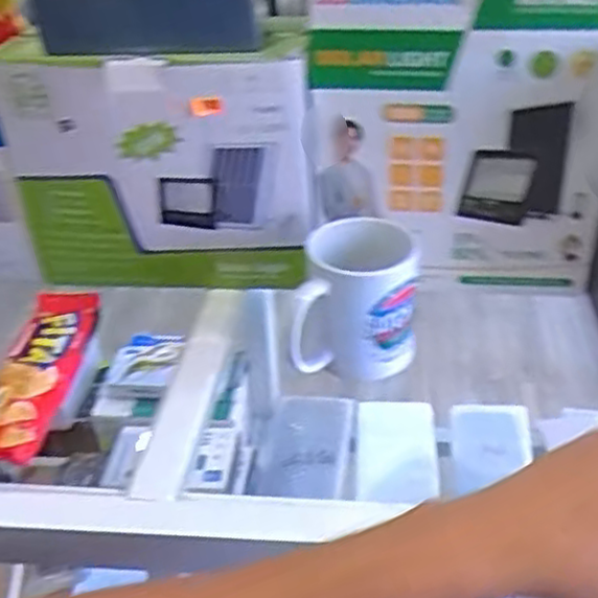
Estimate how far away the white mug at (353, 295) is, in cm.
57.8
